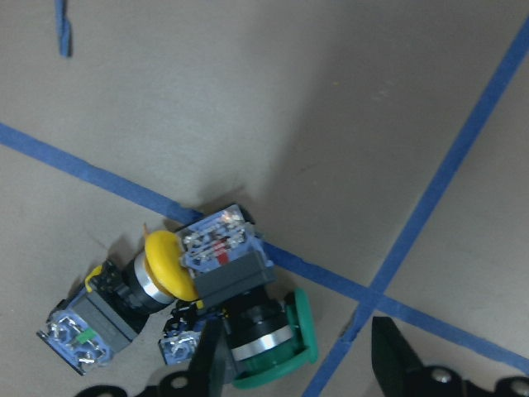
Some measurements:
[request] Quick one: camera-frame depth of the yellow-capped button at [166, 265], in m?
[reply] 0.176 m.
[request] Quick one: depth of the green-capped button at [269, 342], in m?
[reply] 0.170 m.
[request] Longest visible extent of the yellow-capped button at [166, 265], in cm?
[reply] 3.3 cm.
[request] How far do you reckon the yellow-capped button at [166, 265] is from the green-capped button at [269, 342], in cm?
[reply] 5.8 cm.
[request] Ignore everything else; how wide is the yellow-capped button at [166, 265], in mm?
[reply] 15 mm.
